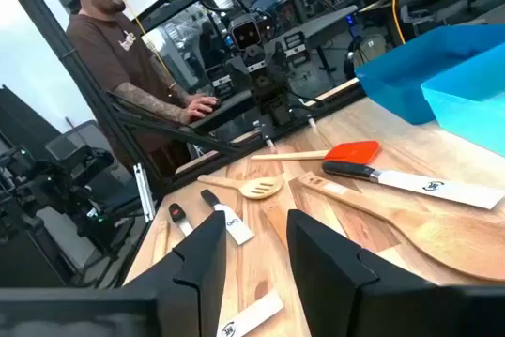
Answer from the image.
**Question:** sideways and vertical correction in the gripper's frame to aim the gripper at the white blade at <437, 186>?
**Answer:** You'd move 8.7 in to the right and 3.2 in down.

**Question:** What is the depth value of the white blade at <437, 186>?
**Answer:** Estimated at 13.4 in.

